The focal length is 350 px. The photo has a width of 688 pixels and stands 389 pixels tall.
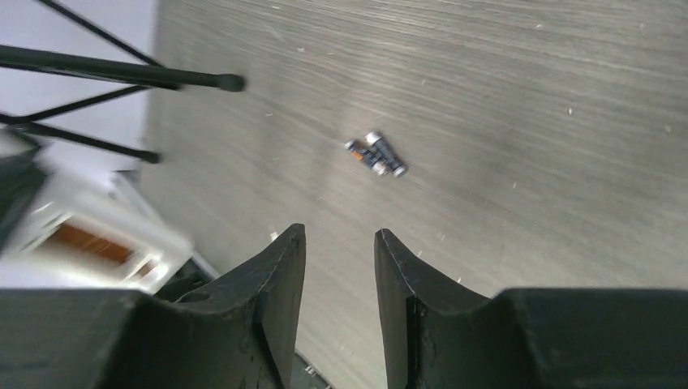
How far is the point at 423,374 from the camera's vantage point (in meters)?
0.065

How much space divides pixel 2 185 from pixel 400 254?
15.3cm

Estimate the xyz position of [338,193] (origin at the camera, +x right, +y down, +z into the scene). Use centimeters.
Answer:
(-0.7, -0.2, 31.3)

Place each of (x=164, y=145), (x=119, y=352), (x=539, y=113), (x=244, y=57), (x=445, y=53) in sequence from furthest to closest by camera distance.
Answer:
1. (x=164, y=145)
2. (x=244, y=57)
3. (x=445, y=53)
4. (x=539, y=113)
5. (x=119, y=352)

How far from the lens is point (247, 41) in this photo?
0.366 meters

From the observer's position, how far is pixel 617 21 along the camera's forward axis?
0.185m

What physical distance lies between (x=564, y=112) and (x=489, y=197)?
2.63 inches

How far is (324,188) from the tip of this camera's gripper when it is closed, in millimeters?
176

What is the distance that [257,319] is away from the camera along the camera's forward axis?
0.071 m

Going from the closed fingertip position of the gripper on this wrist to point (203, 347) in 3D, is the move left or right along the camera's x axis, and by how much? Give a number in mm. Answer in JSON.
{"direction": "left", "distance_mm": 18}

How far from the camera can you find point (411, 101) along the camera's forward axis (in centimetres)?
26.1

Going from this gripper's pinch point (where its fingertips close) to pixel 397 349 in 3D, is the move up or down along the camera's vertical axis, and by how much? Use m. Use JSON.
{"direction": "down", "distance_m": 0.022}

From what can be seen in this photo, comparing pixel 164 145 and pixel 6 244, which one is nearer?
pixel 6 244

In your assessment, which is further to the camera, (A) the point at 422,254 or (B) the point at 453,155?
(A) the point at 422,254

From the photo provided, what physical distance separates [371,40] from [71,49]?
18.50 inches

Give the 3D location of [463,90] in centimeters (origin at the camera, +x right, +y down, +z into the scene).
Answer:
(8.0, -7.2, 23.8)

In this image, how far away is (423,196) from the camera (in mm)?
263

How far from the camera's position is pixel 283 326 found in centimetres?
10.0

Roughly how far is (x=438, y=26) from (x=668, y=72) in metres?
0.132

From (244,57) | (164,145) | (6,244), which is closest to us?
(6,244)

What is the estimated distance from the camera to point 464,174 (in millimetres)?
243

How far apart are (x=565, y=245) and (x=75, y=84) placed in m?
0.643

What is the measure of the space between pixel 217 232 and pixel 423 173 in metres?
0.289

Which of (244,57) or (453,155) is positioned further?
(244,57)

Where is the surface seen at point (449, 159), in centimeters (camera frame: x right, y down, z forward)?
(7.3, -2.6, 24.9)

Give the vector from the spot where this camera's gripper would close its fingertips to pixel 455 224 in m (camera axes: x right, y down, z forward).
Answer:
(0.081, 0.004, 0.102)

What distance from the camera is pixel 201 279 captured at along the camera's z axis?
0.451m
